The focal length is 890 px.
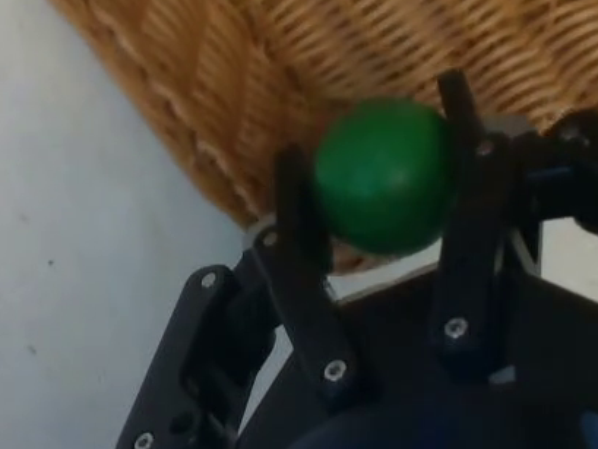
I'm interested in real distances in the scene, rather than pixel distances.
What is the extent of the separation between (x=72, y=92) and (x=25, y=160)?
0.116ft

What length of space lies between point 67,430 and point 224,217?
148mm

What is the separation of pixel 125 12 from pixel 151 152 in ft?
0.324

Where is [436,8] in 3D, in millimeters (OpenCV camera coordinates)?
(44, -70, 294)

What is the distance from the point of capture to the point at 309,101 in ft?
1.036

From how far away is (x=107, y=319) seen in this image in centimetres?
38.7

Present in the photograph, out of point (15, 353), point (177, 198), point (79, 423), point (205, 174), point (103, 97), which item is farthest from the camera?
point (79, 423)

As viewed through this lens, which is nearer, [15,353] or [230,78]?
[230,78]

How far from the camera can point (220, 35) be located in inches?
11.14

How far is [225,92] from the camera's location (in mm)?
282

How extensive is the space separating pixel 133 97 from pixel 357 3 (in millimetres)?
84

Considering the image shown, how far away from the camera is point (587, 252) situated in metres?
0.380

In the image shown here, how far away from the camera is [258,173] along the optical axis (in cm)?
28.8

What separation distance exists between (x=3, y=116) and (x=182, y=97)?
0.329 ft

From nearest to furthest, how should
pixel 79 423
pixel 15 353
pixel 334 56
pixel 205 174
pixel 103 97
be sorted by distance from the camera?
pixel 205 174 → pixel 334 56 → pixel 103 97 → pixel 15 353 → pixel 79 423

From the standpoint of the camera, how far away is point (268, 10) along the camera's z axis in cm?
29.3

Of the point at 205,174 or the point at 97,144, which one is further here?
the point at 97,144

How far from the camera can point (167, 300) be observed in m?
0.383

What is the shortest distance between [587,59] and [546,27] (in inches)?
0.68

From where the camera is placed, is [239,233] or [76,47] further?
[239,233]

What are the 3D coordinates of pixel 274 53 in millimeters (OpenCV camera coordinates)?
(-8, -57, 302)

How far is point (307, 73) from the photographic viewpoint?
1.008ft

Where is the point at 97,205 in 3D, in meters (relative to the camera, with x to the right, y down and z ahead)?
(-0.080, -0.008, 0.353)
